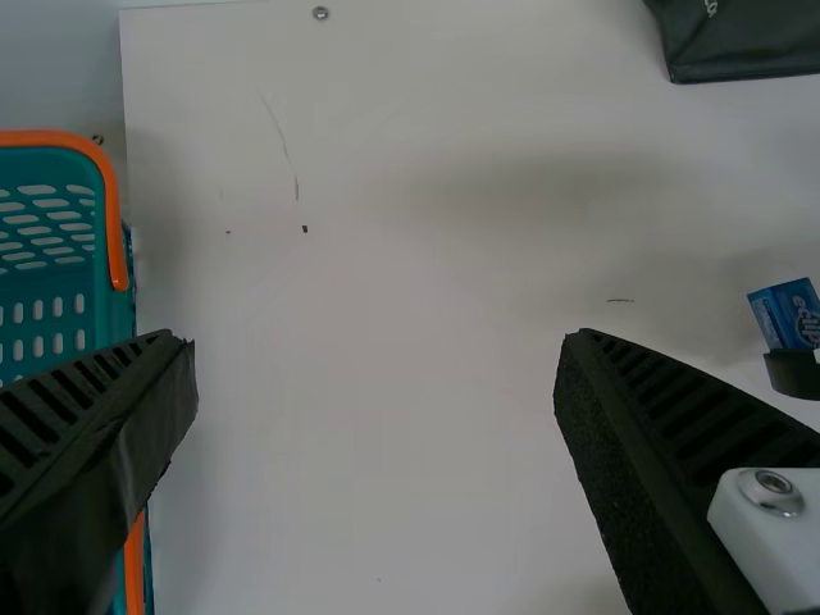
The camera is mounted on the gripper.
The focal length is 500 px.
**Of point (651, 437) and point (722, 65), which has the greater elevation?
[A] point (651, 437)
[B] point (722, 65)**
[A] point (651, 437)

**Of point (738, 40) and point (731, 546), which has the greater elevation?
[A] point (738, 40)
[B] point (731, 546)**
[B] point (731, 546)

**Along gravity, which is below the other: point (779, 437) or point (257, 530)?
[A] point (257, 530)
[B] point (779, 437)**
[A] point (257, 530)

